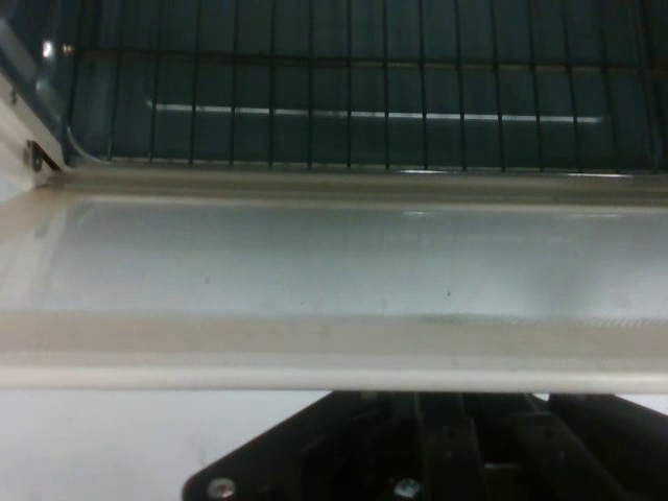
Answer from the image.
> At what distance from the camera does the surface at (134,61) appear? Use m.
approx. 0.397 m
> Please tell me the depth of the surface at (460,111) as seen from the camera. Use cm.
approx. 40.9 cm
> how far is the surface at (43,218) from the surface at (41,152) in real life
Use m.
approx. 0.053 m
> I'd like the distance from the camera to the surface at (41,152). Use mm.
approx. 349 mm
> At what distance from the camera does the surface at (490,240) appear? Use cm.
approx. 40.8 cm
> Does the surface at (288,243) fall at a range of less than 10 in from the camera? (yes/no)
no
